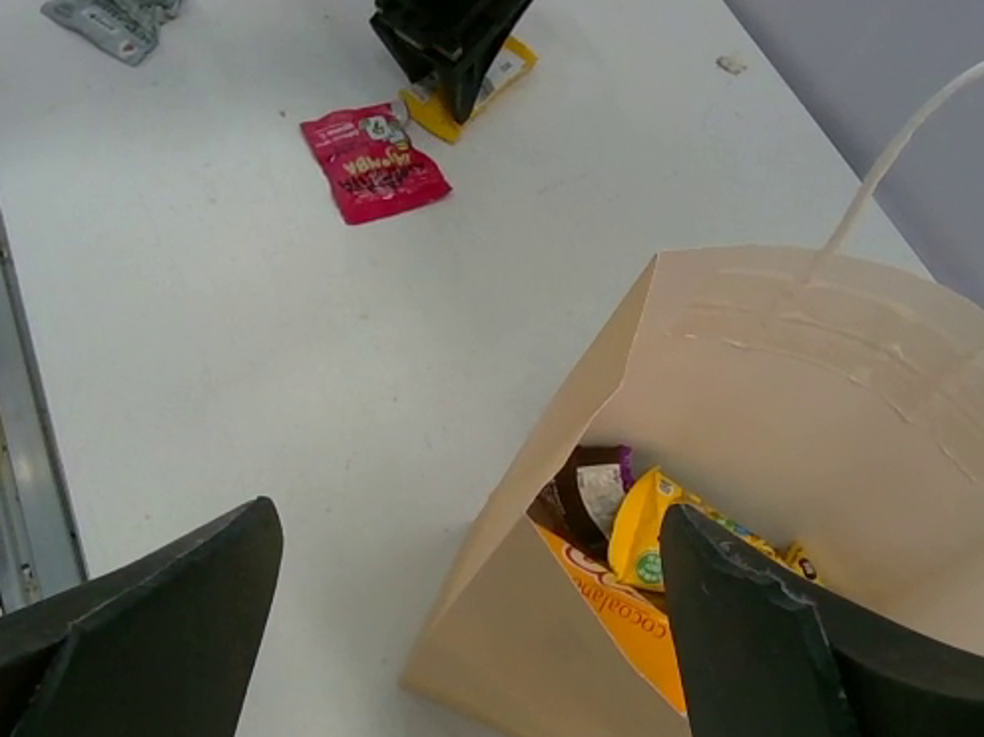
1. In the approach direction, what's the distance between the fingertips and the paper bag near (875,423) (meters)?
Around 0.137 meters forward.
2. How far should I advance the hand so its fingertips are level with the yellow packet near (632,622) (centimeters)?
The yellow packet near (632,622) is 5.4 centimeters ahead.
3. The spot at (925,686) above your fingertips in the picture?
No.
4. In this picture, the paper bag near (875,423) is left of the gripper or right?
Confirmed: right.
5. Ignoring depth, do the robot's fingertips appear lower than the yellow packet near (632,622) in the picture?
No.
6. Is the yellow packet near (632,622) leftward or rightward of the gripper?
From what I can see, right.
